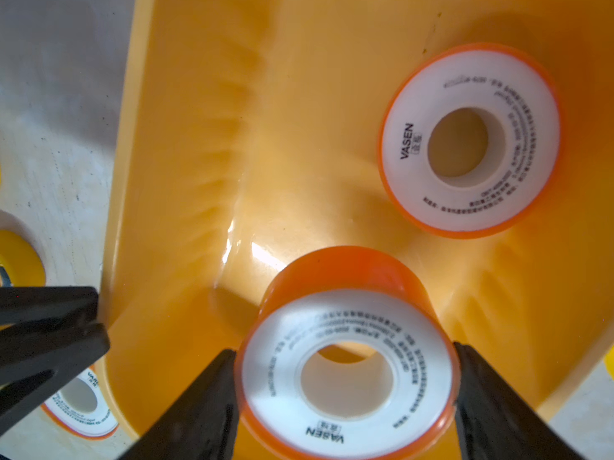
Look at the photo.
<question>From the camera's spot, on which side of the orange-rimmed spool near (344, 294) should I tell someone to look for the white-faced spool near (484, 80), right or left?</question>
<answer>Right.</answer>
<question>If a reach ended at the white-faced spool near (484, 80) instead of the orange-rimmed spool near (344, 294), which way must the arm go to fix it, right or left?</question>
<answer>Left.</answer>
